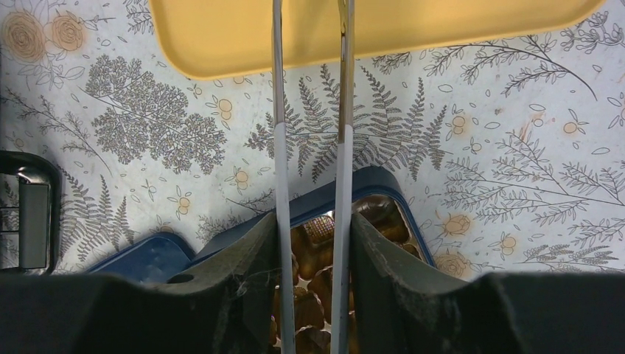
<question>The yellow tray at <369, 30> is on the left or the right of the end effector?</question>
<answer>The yellow tray at <369, 30>? right.</answer>
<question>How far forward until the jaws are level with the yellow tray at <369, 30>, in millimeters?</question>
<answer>146 mm more.</answer>
